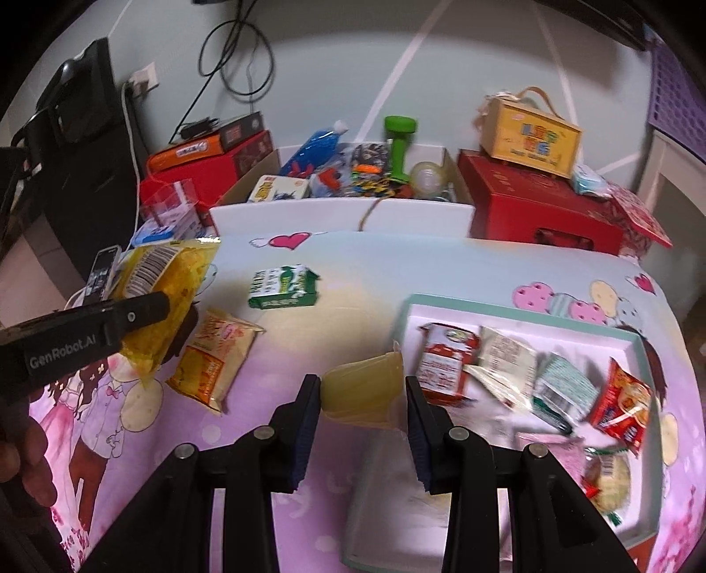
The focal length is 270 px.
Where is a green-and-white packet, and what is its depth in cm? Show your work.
Location: (283, 288)
Endpoints: (249, 289), (317, 284)
Apparent span = sqrt((317 - 249)^2 + (289 - 284)^2) = 68 px
Physical span ≈ 7.3 cm
Depth = focal length * physical span / apparent span = 270 * 7.3 / 68 = 29.0 cm
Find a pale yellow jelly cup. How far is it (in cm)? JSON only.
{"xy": [362, 390], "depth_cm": 10.7}
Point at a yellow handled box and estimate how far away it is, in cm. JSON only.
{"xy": [532, 134], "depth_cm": 37.2}
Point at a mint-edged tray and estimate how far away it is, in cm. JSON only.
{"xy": [507, 314], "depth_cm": 23.5}
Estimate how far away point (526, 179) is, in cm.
40.6
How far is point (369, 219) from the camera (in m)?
0.367
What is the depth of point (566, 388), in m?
0.170
